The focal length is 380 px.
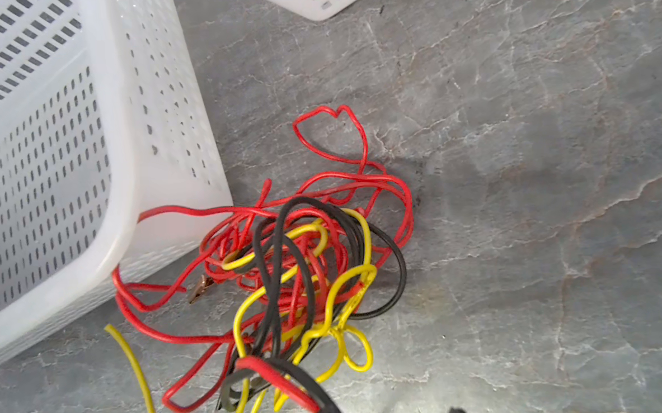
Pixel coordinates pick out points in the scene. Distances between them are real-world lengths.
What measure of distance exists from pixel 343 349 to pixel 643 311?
139 millimetres

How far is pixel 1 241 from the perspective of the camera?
377 millimetres

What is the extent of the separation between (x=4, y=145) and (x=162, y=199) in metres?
0.30

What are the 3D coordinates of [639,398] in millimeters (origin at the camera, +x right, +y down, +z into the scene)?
(138, 81, 147)

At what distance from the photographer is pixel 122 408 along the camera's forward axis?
0.29 metres

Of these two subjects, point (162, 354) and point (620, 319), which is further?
point (162, 354)

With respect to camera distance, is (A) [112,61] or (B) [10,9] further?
(B) [10,9]

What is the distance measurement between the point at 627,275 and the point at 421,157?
0.12 metres

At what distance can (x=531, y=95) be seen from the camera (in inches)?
7.26

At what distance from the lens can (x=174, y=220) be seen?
202 millimetres

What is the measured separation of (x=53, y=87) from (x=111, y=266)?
283 millimetres

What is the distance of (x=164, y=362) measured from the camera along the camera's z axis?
280 mm

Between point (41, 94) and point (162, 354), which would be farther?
point (41, 94)

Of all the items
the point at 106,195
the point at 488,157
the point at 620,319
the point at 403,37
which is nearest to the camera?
the point at 620,319

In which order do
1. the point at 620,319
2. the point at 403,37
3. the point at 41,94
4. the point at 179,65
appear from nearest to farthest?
the point at 620,319 → the point at 403,37 → the point at 179,65 → the point at 41,94

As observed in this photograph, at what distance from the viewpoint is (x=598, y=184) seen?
16.5cm

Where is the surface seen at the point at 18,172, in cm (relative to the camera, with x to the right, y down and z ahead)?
(-27.0, -2.7, 38.1)

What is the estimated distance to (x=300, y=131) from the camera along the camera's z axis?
0.25 metres

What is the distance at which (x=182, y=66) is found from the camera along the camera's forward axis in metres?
0.27

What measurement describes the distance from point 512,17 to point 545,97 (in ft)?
0.15

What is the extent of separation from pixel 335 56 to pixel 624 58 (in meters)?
0.16

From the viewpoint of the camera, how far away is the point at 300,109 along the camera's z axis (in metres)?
0.25

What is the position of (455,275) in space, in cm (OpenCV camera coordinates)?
(6.8, 3.4, 19.2)
